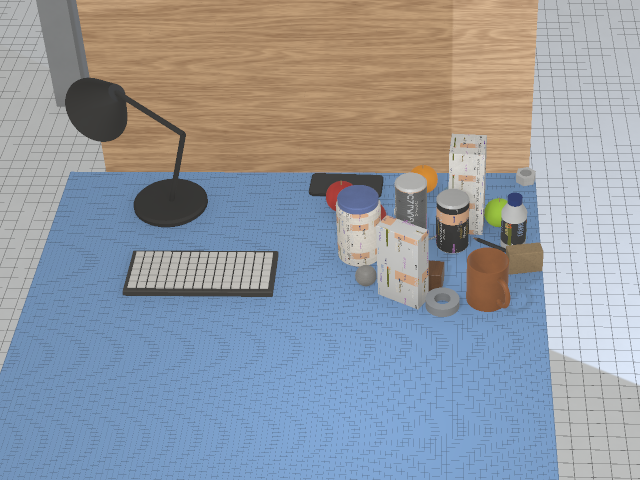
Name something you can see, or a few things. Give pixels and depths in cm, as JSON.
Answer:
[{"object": "bottle", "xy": [513, 221], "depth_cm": 283.9}, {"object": "keyboard", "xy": [201, 273], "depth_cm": 285.4}]

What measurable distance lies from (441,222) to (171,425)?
27.40 inches

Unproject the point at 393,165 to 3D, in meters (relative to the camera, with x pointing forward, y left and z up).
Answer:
(3.491, -0.181, 0.183)

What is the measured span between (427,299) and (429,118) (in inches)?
29.88

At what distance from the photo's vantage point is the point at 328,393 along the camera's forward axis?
8.522 ft

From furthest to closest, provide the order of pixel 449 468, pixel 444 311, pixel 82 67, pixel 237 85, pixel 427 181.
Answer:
pixel 82 67, pixel 237 85, pixel 427 181, pixel 444 311, pixel 449 468

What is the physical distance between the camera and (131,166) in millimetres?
3550

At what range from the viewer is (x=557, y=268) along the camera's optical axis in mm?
3882

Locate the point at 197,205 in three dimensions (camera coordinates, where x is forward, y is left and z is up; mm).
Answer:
(3029, 261, 74)

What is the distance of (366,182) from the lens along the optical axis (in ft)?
10.106

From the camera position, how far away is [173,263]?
2.886 metres

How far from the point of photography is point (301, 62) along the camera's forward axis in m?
3.322

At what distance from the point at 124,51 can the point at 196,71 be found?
0.175m

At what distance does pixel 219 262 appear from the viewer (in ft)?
9.444

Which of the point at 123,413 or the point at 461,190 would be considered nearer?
the point at 123,413

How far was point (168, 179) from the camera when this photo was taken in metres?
3.107

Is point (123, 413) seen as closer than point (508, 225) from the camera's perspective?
Yes

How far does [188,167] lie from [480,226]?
91.7cm
